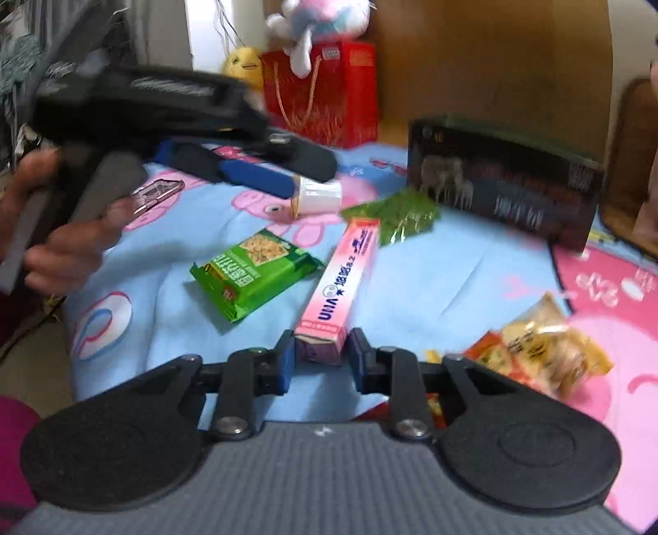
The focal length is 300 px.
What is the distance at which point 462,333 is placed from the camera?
6.16 inches

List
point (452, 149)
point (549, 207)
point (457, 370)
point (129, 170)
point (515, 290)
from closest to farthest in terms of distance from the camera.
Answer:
point (457, 370)
point (129, 170)
point (515, 290)
point (549, 207)
point (452, 149)

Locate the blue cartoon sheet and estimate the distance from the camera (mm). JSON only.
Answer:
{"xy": [452, 268], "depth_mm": 206}

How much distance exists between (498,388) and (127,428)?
9.2cm

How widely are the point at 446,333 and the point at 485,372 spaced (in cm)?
8.6

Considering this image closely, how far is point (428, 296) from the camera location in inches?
7.27

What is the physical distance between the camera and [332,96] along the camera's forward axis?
461mm

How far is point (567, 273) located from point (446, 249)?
0.109m

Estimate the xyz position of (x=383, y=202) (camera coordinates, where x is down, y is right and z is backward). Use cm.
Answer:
(-5.8, 5.9, -28.4)

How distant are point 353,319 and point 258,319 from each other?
0.191 ft

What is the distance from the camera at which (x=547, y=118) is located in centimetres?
32.0

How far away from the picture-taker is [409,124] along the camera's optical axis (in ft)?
0.915

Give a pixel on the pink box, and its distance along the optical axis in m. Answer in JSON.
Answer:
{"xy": [344, 280], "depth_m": 0.173}

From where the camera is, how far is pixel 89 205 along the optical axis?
0.420 ft

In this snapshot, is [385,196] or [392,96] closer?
[385,196]

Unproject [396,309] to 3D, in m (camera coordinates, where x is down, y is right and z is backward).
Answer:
(0.027, 0.046, -0.179)

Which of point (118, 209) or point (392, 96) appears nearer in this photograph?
point (118, 209)

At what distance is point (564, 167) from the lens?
0.187 meters

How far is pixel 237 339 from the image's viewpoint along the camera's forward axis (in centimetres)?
17.0
